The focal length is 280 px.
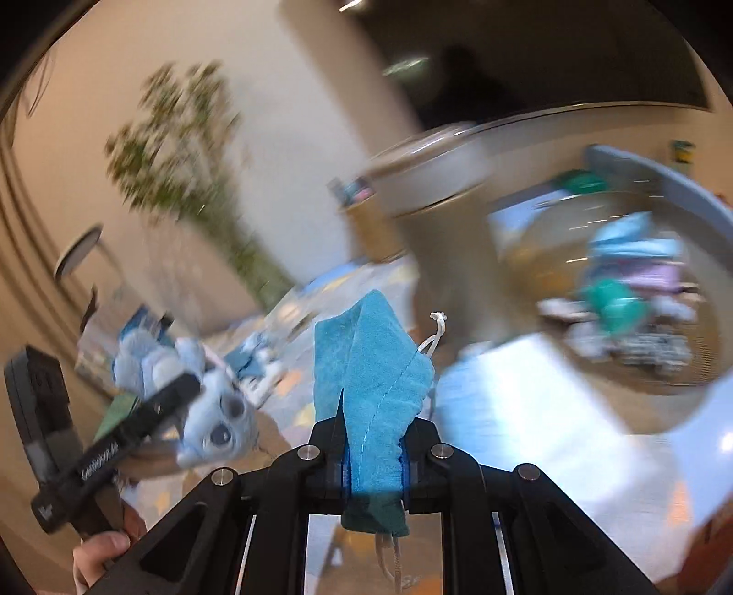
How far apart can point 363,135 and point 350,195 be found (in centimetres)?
12.1

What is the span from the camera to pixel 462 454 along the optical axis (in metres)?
0.08

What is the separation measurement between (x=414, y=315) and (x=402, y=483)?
22.2 centimetres

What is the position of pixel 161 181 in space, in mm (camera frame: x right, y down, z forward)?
(-363, -253, 347)

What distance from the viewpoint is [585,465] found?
104 millimetres

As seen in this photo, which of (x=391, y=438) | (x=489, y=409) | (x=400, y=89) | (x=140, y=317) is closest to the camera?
(x=391, y=438)

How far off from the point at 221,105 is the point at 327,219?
0.33 metres

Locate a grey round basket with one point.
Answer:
[678, 192]

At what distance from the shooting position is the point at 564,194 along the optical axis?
386mm

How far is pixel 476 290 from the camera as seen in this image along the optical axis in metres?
0.17

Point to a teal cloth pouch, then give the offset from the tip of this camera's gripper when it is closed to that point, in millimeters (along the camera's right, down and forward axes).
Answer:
(371, 380), offset (0, -16, -25)

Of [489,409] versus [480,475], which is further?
[489,409]

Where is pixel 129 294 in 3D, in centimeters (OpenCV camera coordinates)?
(-66.7, -8.4, 57.8)

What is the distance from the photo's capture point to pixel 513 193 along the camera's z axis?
1.541 feet

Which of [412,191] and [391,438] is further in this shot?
[412,191]

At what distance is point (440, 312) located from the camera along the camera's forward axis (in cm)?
18.7

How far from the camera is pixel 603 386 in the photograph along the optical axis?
0.13 metres

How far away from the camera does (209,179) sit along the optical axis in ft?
1.27

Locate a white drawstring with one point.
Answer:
[435, 338]

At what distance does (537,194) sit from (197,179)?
2.026ft
